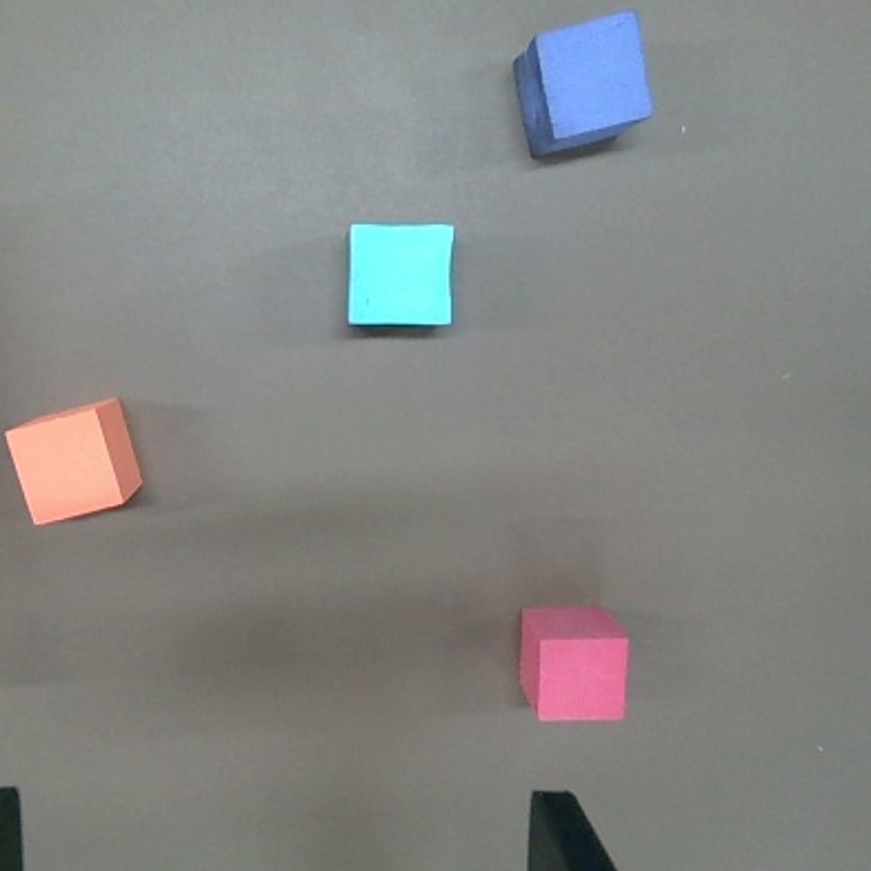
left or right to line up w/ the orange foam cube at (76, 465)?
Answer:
left
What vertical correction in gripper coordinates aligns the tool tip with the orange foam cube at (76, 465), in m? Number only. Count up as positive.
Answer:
0.042
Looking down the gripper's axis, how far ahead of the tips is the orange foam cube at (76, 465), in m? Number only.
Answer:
0.379
